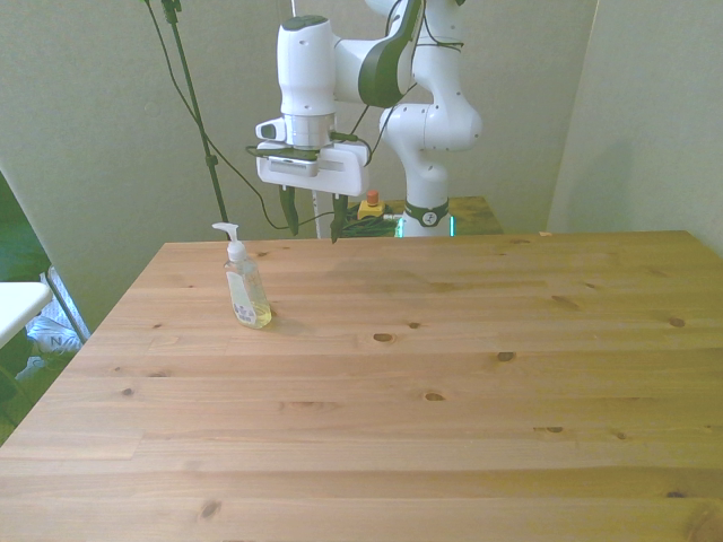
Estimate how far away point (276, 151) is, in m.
0.748
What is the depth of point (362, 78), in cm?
67.8
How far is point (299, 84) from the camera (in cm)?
64.5
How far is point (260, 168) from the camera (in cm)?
77.3
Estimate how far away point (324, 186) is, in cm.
73.7
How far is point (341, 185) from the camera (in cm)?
72.2
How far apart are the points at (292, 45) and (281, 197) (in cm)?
25.4
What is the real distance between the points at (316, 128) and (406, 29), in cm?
21.2
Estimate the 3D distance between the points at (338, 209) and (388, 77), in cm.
22.0
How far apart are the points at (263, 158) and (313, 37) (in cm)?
21.7
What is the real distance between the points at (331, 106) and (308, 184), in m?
0.131
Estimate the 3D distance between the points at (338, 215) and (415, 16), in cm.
34.5
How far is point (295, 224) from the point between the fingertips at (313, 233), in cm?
4.1
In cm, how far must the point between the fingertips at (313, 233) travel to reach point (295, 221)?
4.2
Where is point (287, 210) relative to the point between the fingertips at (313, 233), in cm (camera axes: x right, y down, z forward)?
-4.5, -3.9, -1.4
